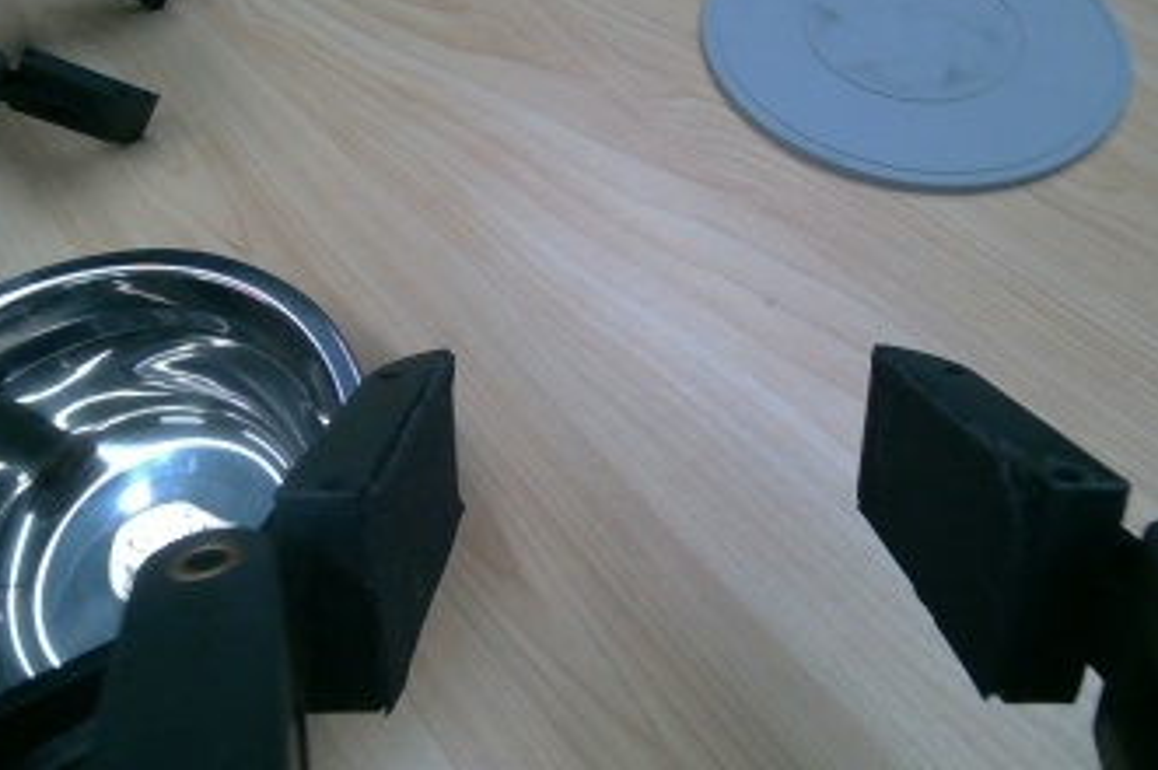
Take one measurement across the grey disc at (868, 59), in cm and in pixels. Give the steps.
Actual size ≈ 15.7 cm
Edge pixels: (708, 59), (1128, 59)
Size in pixels = 1128 − 708 = 420 px
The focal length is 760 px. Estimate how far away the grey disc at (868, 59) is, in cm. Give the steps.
Distance = focal length × actual size ÷ size in pixels = 760 × 15.7 ÷ 420 = 28.4 cm
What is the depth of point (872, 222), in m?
0.253
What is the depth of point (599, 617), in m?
0.193
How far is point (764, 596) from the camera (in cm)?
19.5
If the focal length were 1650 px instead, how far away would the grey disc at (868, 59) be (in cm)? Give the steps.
Distance = focal length × actual size ÷ size in pixels = 1650 × 15.7 ÷ 420 = 61.7 cm
